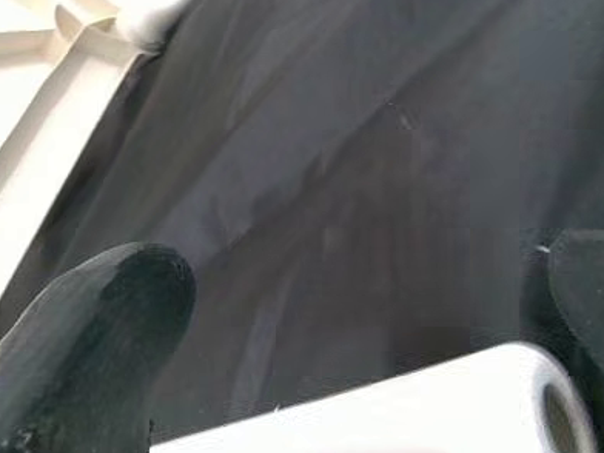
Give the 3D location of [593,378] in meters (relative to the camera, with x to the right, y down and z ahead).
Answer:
(0.047, 0.024, 0.099)

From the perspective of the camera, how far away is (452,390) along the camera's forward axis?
0.351ft

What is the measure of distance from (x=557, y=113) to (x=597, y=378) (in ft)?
0.18

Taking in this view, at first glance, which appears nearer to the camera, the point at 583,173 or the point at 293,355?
the point at 583,173

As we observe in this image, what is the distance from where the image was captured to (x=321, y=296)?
0.18 meters

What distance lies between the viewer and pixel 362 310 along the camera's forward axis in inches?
6.39

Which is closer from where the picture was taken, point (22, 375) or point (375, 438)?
point (22, 375)

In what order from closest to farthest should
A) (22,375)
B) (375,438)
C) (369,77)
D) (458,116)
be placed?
(22,375), (375,438), (458,116), (369,77)

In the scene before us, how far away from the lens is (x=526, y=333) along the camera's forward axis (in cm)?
11.9

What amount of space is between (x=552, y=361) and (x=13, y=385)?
0.08 meters

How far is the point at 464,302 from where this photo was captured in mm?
135

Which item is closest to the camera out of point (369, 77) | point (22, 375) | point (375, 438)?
point (22, 375)

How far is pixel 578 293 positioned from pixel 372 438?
0.150ft

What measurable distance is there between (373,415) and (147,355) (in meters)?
0.05

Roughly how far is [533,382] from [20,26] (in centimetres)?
56.5

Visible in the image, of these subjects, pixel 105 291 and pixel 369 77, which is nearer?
pixel 105 291

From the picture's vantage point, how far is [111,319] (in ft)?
0.24

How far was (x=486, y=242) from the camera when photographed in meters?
0.13

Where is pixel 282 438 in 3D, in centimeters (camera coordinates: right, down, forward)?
(-0.4, 4.4, 13.4)

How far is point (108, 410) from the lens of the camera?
72 millimetres

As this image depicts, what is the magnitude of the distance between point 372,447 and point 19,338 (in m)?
0.07

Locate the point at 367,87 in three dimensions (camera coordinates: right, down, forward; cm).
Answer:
(2.3, -4.9, 21.3)

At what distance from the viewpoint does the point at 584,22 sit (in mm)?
129
